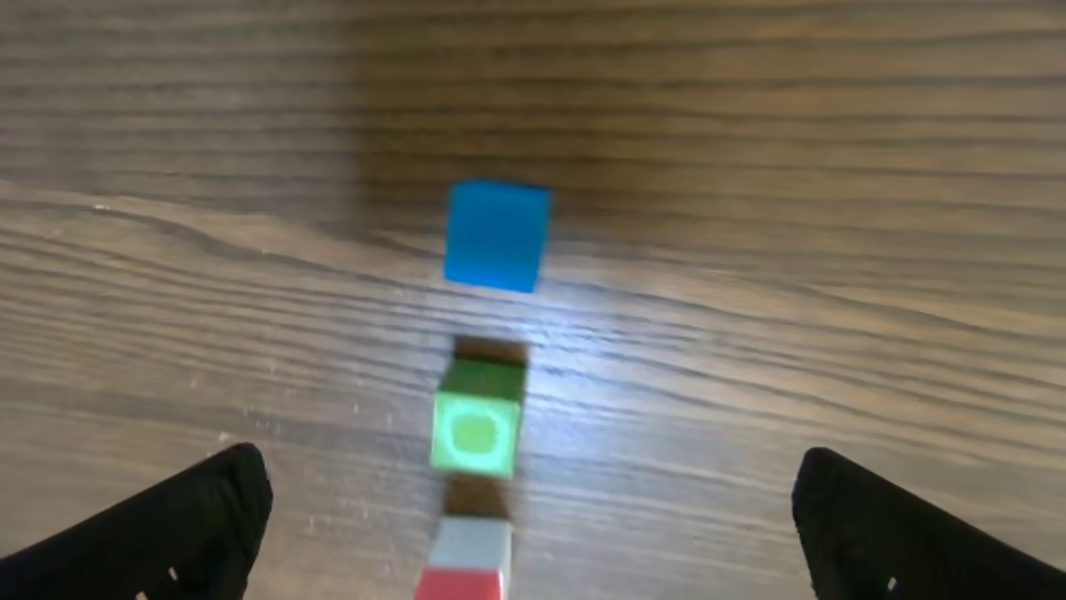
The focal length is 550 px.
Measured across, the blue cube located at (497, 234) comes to 2.7 centimeters.
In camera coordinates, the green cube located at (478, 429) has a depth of 16.5 centimeters.
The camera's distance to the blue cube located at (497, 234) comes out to 14.7 centimeters.
